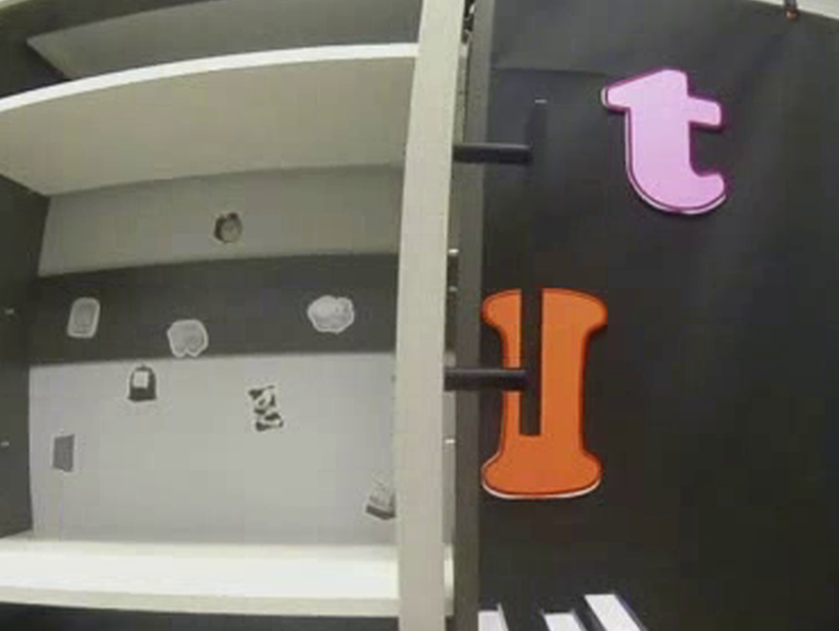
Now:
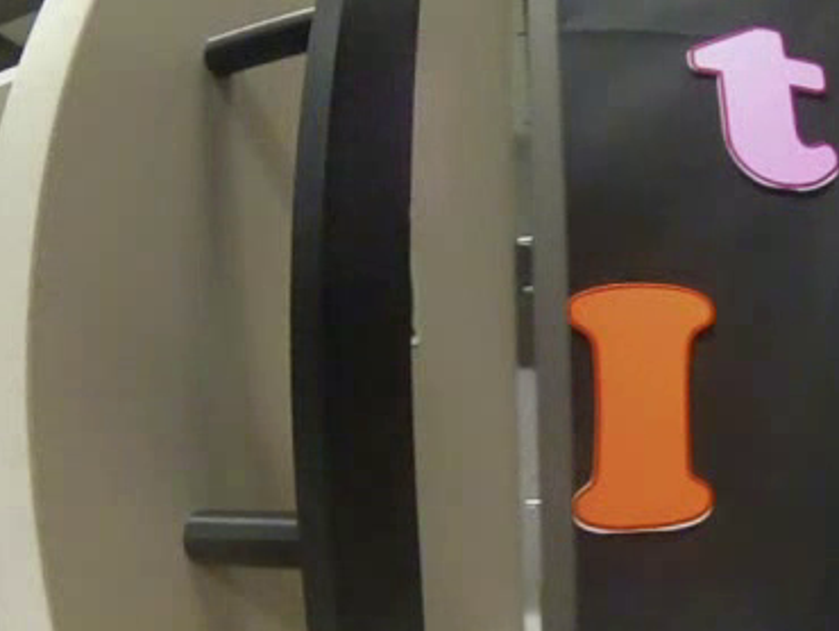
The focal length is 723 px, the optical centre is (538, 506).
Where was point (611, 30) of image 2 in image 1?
[537, 69]
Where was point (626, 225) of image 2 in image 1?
[535, 239]
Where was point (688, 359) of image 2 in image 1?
[583, 354]
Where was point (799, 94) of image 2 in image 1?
[696, 128]
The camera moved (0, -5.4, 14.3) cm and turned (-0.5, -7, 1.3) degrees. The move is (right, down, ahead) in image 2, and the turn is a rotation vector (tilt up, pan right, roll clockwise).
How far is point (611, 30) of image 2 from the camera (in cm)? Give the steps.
In image 1: (537, 69)
Lens distortion: too large to triangulate
Estimated depth: about 70.9 cm
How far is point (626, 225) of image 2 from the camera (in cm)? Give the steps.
In image 1: (535, 239)
Lens distortion: too large to triangulate
Estimated depth: about 74.2 cm
